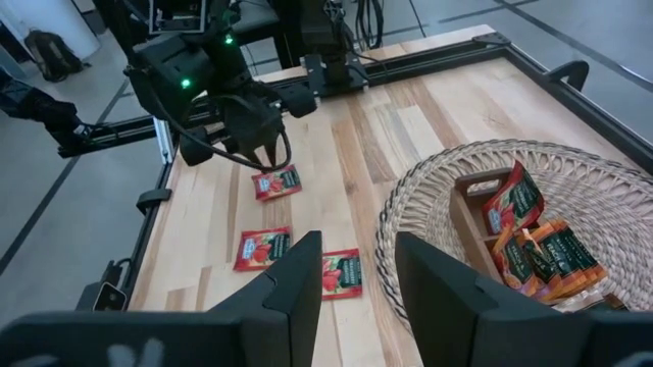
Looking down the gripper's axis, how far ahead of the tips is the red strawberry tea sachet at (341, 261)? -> 26.9 cm.
